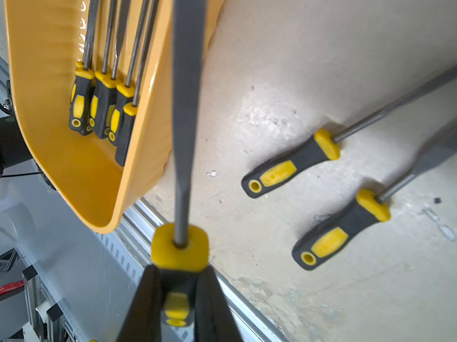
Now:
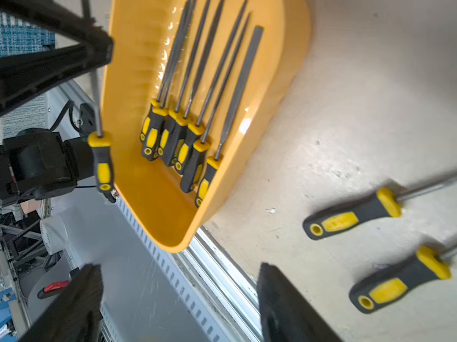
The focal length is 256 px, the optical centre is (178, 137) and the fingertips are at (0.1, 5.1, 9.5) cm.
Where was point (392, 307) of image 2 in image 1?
[334, 259]
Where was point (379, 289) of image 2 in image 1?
[321, 242]
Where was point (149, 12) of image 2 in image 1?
out of view
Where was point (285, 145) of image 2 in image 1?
[219, 96]
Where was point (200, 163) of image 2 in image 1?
[132, 128]
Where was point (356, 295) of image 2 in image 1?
[299, 252]
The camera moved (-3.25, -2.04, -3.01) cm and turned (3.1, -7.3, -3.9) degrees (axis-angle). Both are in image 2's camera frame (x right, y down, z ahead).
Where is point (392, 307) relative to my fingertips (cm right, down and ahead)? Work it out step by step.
In image 1: (334, 259)
Lens distortion: small
Corrected for the turn = (334, 259) rotated by (-3.1, 7.3, 3.9) degrees = (378, 302)
Disparity in x = 378 − 392 = -14 px
Pixels from centre = 378 − 178 = 200 px
Depth = (focal length × move right − pixels from centre × move ahead) ÷ disparity = (256 × (-3.25) − 200 × (-3.01)) ÷ (-14) = (-832 − (-602)) ÷ (-14) = -230 ÷ (-14) = 16.4 cm
Right of the camera ≈ 13.7 cm
Down from the camera ≈ 10.3 cm
From the fingertips = (right, down, depth) − fingertips = (13.7, 10.3, 16.4) − (0.1, 5.1, 9.5) = (13.6, 5.2, 6.9) cm
Would the fingertips close on that exact spot? no
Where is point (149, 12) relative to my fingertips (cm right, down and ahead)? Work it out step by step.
In image 1: out of view, so can't triangulate
Depth ≈ 24.7 cm
Right of the camera ≈ -2.9 cm
Down from the camera ≈ -11.3 cm
From the fingertips = (right, down, depth) − fingertips = (-2.9, -11.3, 24.7) − (0.1, 5.1, 9.5) = (-3.0, -16.4, 15.2) cm
Would the fingertips close on that exact spot? no
